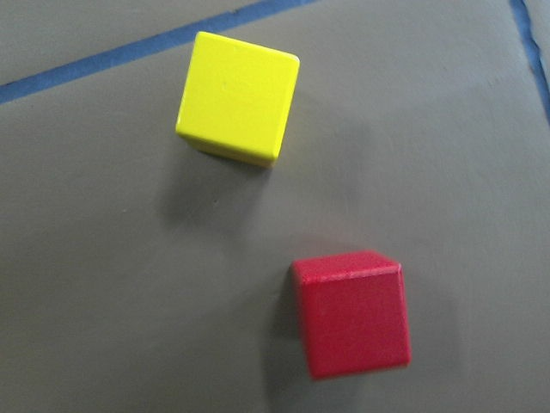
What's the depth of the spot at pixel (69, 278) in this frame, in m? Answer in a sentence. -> From where the picture was taken, the spot at pixel (69, 278) is about 0.231 m away.
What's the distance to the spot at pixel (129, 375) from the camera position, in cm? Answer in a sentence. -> The spot at pixel (129, 375) has a depth from the camera of 23.4 cm.
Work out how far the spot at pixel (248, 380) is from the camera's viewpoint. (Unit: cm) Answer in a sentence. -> The spot at pixel (248, 380) appears at a camera distance of 23.8 cm.
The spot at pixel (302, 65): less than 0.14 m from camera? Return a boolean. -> false
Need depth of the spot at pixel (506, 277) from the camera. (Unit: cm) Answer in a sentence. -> The z-distance from the camera to the spot at pixel (506, 277) is 24.5 cm.
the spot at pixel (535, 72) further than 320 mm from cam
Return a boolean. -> false
